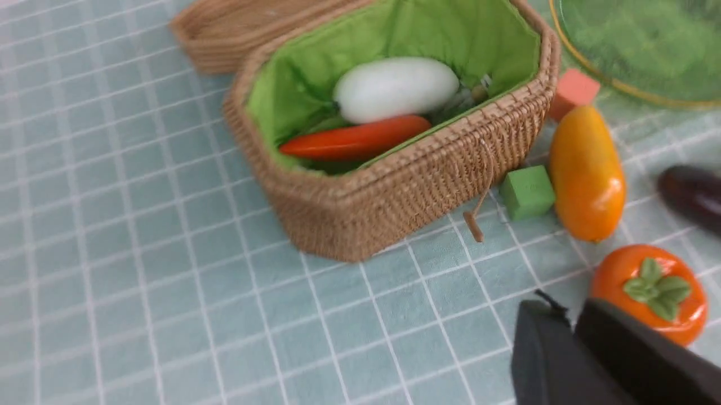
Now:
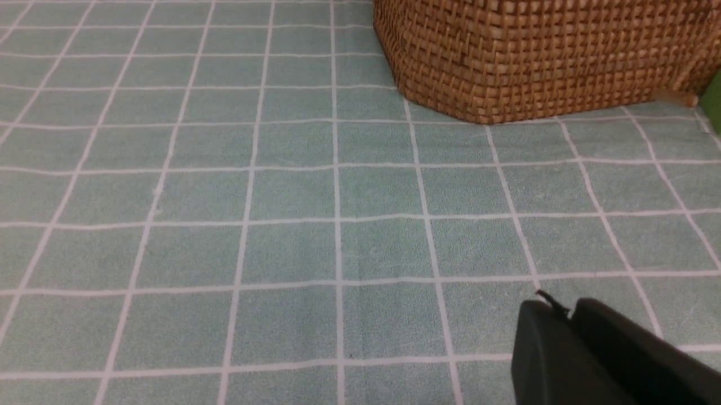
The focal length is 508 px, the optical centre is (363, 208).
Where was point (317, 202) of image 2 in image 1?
[263, 366]
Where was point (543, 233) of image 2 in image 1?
[406, 349]
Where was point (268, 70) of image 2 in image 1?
[194, 251]
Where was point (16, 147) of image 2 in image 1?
[45, 386]
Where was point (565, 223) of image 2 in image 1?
[418, 336]
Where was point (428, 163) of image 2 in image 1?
[328, 309]
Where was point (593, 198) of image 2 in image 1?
[434, 309]
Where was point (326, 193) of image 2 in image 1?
[268, 359]
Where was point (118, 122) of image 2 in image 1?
[106, 340]
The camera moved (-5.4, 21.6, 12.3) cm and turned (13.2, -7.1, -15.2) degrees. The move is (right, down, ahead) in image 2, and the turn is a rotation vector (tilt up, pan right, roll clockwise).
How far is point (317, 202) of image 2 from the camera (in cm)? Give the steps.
Same point in image 1: (263, 366)
Lens distortion: small
Corrected for the turn = (263, 366) rotated by (-13.2, 7.1, 15.2) degrees = (263, 473)
Parallax in y = 473 − 202 = 271 px
Pixels from centre = 473 − 208 = 265 px
Depth = (focal length × move down − pixels from centre × move ahead) / parallax = (508 × 21.6 − 265 × 12.3) / 271 = (10972.8 − 3259.5) / 271 = 7713.3 / 271 = 28.5 cm
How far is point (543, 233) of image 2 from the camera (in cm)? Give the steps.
Same point in image 1: (406, 349)
Lens distortion: small
Corrected for the turn = (406, 349) rotated by (-13.2, 7.1, 15.2) degrees = (418, 505)
Parallax in y = 505 − 233 = 272 px
Pixels from centre = 505 − 208 = 297 px
Depth = (focal length × move down − pixels from centre × move ahead) / parallax = (508 × 21.6 − 297 × 12.3) / 272 = (10972.8 − 3653.1) / 272 = 7319.7 / 272 = 26.9 cm
